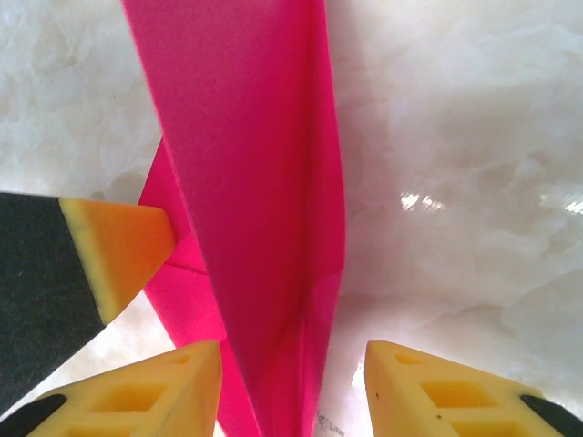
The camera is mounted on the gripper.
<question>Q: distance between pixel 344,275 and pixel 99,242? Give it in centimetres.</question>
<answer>7.5 centimetres</answer>
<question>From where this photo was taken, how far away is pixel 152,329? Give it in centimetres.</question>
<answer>16.3 centimetres</answer>
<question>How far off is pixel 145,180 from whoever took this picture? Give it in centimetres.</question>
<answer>15.8 centimetres</answer>
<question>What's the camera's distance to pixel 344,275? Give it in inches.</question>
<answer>4.8 inches</answer>
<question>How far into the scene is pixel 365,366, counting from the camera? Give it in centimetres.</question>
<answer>9.3 centimetres</answer>
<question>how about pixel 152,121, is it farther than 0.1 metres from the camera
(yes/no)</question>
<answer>Yes</answer>
